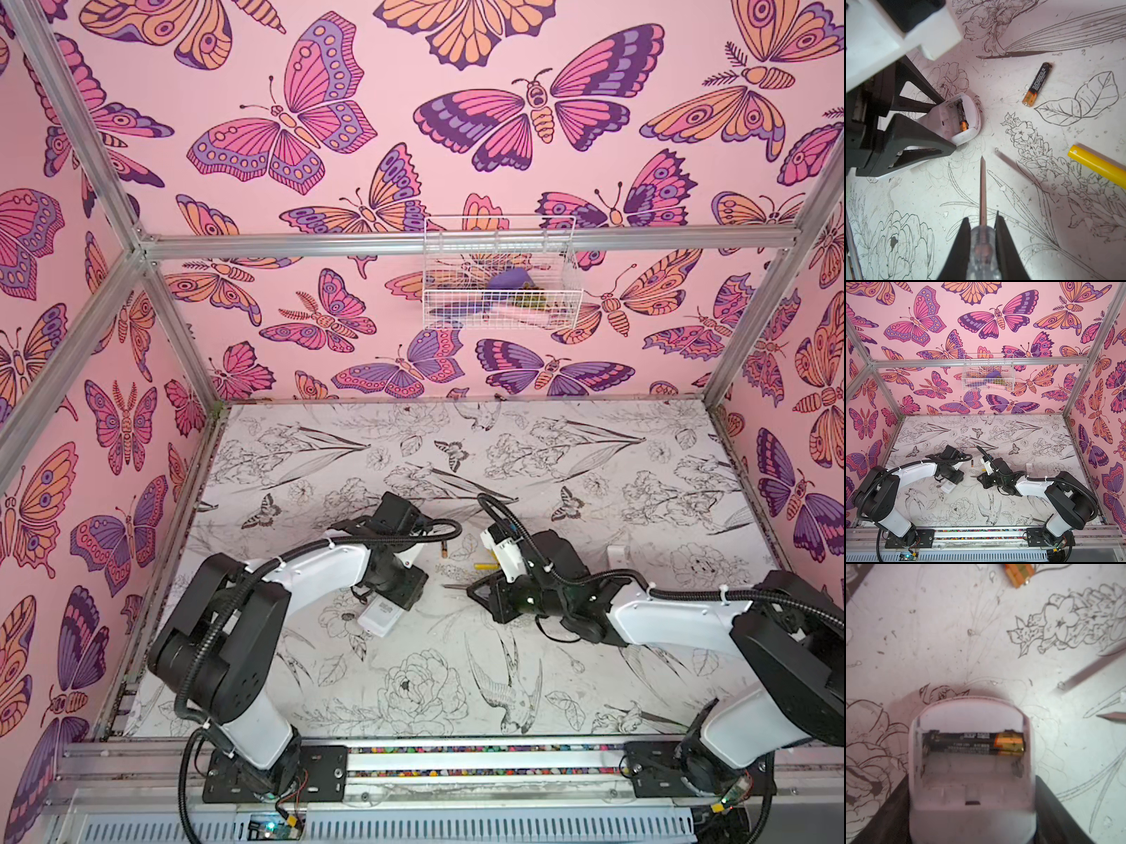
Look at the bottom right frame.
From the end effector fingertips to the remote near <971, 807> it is 1.5 cm.
